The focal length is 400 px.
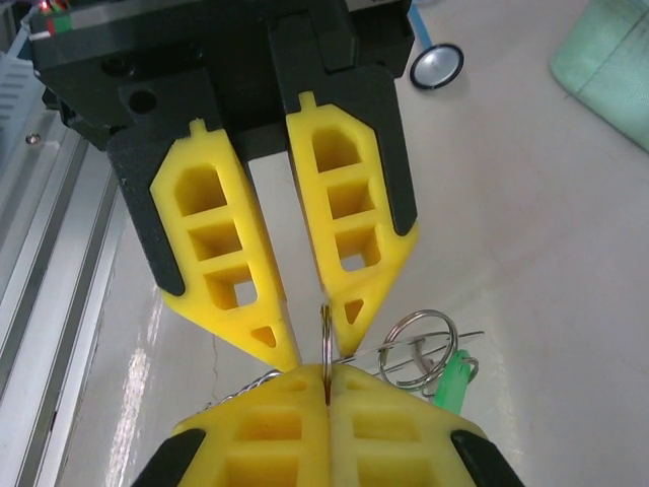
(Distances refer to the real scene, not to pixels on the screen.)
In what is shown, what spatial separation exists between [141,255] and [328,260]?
197mm

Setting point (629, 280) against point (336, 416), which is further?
point (629, 280)

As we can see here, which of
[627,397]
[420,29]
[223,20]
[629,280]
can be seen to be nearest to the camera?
[223,20]

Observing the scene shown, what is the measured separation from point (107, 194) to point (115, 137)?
0.685ft

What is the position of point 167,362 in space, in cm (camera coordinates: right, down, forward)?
(-8.8, 6.8, 22.5)

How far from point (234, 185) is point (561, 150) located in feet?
1.06

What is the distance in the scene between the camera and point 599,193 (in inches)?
12.13

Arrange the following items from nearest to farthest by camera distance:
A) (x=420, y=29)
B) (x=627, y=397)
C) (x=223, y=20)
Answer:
(x=223, y=20) → (x=627, y=397) → (x=420, y=29)

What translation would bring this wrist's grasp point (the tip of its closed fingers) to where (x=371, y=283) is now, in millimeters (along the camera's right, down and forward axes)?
(11, -24, 3)

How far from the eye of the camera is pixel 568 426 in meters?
0.23

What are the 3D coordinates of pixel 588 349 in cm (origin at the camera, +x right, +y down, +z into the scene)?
(16.8, 6.7, 24.9)

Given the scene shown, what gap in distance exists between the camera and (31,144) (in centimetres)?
28.1

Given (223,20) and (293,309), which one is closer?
(223,20)

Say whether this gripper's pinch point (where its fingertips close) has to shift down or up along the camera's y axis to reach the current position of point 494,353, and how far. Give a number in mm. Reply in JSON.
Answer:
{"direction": "down", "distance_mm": 34}

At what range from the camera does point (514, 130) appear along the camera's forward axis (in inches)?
13.01

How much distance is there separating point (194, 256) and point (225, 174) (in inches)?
0.80

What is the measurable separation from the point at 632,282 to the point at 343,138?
0.922ft

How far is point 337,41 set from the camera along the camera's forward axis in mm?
91

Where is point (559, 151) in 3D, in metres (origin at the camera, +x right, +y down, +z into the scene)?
(0.194, -0.075, 0.324)

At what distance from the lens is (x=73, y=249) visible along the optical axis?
251mm

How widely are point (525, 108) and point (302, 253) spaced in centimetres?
24.1

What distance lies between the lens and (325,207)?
0.308 ft

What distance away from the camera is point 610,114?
0.33 meters

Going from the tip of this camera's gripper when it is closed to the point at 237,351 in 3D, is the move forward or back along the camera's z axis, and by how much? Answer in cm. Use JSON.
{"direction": "forward", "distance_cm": 13.6}

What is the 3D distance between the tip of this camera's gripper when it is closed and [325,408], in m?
0.02

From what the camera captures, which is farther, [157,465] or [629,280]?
[629,280]

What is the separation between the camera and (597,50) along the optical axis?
1.056ft
